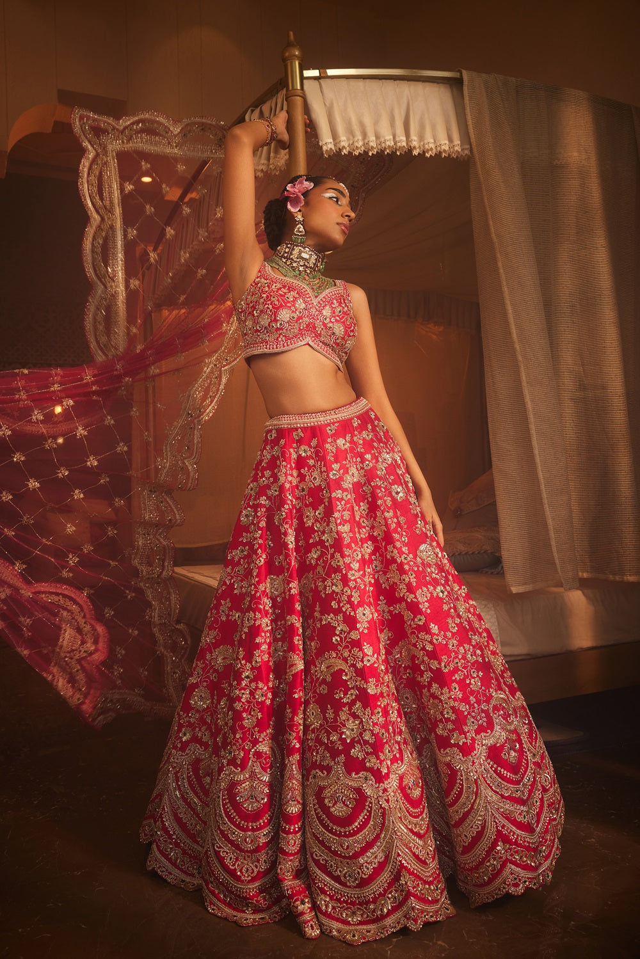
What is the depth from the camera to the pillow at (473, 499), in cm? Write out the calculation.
Opposite edges: (488, 469), (488, 524)
True span across the view ≈ 28.2 cm
Span in pixels = 524 − 469 = 55 px
Focal length ≈ 780 px
Depth = focal length × true span / span in pixels = 780 × 28.2 / 55 = 399.9 cm
